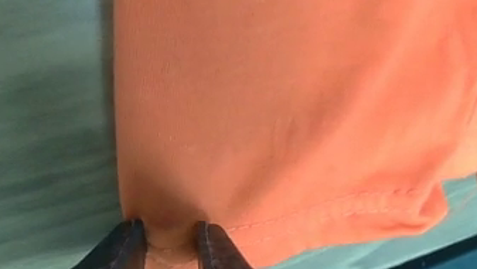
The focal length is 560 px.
Looking at the gripper, is the orange cloth at pixel (367, 14) off to its left or its right?

Right for the orange cloth at pixel (367, 14).

How far is the orange cloth at pixel (367, 14) in front of your fingers, counting only the direction they point?

Approximately 3.1 cm.

